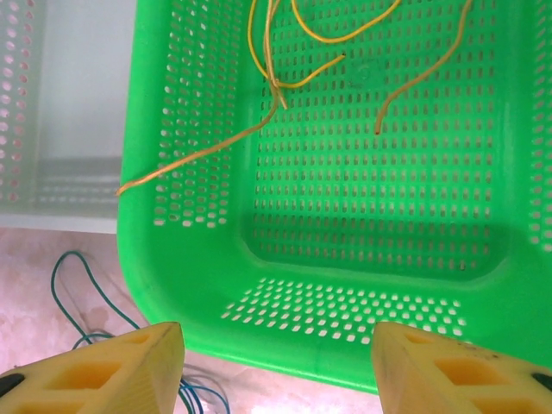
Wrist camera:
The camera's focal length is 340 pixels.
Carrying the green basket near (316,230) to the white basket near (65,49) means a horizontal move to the left in the frame.
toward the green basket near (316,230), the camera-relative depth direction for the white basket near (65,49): closer
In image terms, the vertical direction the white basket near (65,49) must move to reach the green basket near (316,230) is down.
